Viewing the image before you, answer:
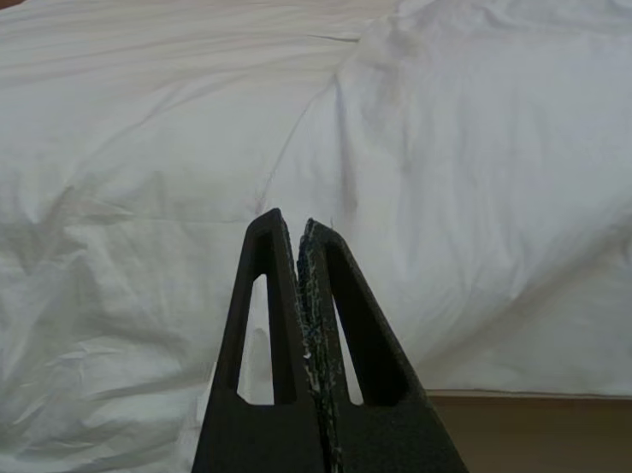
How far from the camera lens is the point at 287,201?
51.4cm

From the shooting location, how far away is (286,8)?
42.40 inches

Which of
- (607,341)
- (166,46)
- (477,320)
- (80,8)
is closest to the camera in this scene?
(477,320)

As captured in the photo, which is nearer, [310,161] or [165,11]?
[310,161]

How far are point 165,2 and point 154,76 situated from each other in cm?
60.2

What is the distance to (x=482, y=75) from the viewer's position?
1.879ft

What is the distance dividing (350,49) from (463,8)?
157 mm

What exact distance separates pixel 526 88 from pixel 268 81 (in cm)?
26.4

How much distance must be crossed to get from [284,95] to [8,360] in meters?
0.392

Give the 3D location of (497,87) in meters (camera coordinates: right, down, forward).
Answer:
(0.173, -0.143, 0.559)

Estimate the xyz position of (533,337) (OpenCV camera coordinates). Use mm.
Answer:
(226, 107, 600)

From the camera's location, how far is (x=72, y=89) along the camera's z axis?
1.937 ft

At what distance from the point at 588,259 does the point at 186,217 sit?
0.368 metres

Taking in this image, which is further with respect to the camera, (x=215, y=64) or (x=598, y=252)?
(x=215, y=64)

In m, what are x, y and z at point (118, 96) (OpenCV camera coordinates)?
(-0.214, -0.151, 0.584)

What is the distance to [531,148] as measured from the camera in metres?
0.518

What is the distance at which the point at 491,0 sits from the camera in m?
0.773

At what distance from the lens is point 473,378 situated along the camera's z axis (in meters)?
0.618

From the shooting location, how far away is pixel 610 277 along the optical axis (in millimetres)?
575

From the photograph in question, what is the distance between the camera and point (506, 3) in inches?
29.61

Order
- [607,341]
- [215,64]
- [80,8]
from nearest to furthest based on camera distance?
[607,341] < [215,64] < [80,8]

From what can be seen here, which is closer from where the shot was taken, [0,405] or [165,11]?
[0,405]

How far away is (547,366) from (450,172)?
26.4 centimetres
